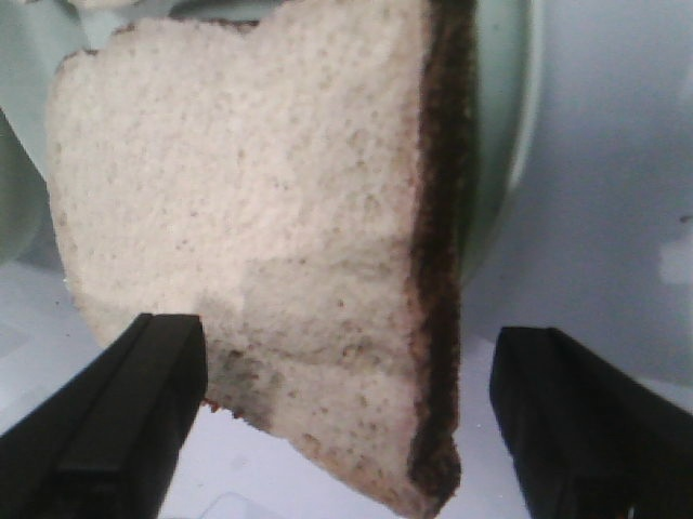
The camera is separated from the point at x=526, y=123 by 9.6 centimetres.
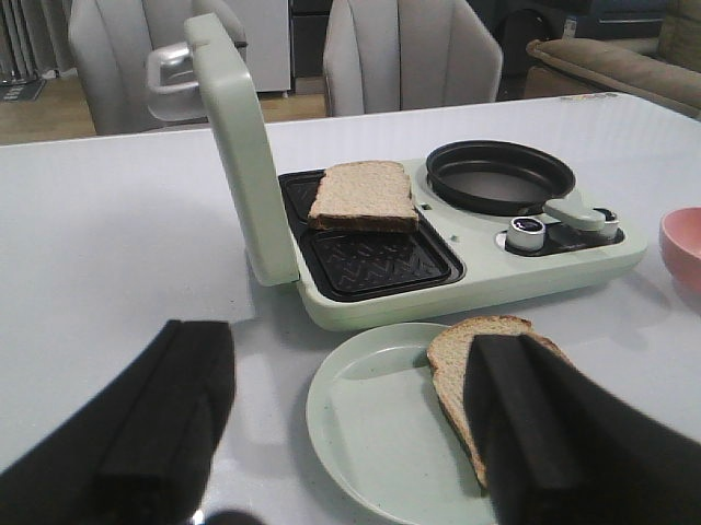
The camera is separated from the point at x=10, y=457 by 37.6 centimetres.
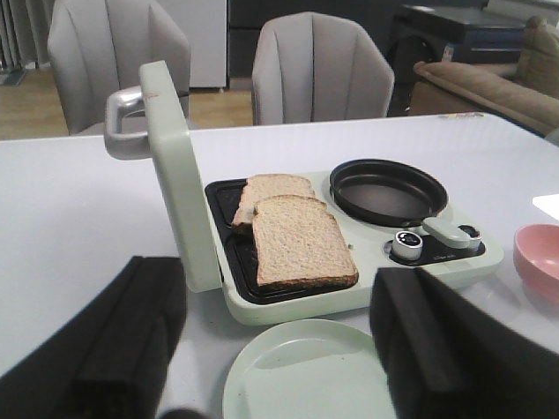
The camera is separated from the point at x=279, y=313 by 44.7 centimetres.
